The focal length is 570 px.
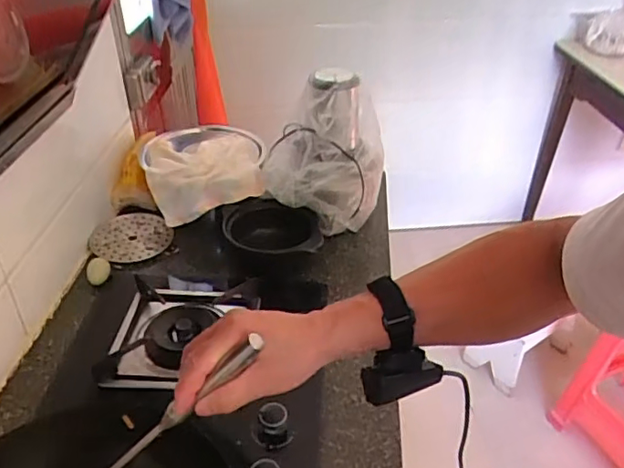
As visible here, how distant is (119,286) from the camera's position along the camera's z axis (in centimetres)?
106.0

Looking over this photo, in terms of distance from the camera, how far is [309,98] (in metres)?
1.095

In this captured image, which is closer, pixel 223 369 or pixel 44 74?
pixel 223 369

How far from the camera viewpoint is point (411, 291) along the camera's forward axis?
0.498m

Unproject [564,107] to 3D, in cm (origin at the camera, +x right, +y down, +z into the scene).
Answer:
(113.5, -57.1, 256.6)

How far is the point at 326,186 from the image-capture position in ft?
3.698

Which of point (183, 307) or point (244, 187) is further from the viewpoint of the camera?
point (244, 187)

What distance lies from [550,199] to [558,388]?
3.695ft

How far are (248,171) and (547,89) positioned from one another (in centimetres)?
184.7

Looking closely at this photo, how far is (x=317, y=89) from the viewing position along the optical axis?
1.105m

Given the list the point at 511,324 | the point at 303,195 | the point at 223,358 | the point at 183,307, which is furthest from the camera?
the point at 303,195

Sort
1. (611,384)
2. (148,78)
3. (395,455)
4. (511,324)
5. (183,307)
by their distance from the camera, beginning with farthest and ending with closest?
(611,384)
(148,78)
(183,307)
(395,455)
(511,324)

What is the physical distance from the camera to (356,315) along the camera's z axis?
0.492 metres

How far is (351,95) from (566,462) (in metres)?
1.385

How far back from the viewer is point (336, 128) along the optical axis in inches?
43.87

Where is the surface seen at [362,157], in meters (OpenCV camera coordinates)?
(0.103, -0.156, 1.165)

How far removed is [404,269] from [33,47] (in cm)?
173.0

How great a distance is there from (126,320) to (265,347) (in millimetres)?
643

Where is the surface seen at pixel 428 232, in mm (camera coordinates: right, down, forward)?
(557, -9, 2730)

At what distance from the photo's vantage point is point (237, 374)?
459mm

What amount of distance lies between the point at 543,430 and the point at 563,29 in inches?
66.03

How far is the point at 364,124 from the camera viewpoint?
1157mm

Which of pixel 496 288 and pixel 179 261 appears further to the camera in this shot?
pixel 179 261
